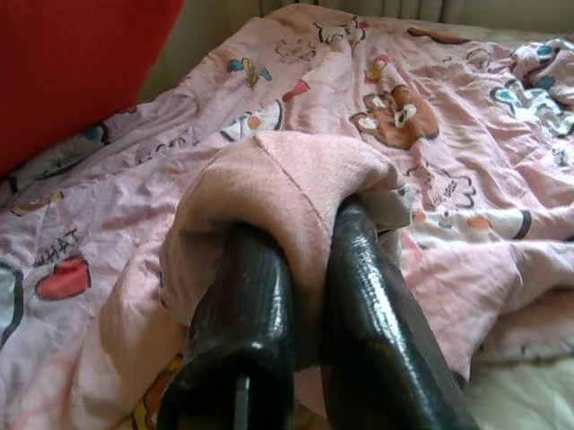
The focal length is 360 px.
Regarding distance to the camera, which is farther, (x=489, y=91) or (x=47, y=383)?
(x=489, y=91)

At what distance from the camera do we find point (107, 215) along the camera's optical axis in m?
0.514

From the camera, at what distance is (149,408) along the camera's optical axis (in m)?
0.303

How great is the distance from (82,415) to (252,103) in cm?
62.5

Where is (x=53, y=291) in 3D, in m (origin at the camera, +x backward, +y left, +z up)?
(-0.442, 0.287, -0.097)

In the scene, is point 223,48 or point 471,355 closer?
point 471,355

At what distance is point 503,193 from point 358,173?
1.839 feet

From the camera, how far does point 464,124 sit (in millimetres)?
693

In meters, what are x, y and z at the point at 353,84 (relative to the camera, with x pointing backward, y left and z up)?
(-0.826, -0.161, 0.300)

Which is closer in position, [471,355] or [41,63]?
[471,355]

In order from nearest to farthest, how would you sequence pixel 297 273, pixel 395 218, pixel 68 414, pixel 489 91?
pixel 297 273 → pixel 395 218 → pixel 68 414 → pixel 489 91

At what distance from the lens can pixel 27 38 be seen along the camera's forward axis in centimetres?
39.6

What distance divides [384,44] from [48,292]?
967 mm

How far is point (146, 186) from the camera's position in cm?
55.1

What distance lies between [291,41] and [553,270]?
867 millimetres

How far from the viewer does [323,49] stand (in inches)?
37.35

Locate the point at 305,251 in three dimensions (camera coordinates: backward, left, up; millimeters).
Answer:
(-62, -4, -7)

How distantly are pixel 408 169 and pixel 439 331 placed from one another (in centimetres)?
33.7

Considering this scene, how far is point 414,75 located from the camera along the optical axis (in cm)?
85.6

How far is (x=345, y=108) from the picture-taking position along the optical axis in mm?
752

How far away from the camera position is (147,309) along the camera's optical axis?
12.91 inches

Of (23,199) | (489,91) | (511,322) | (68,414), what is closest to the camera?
(68,414)
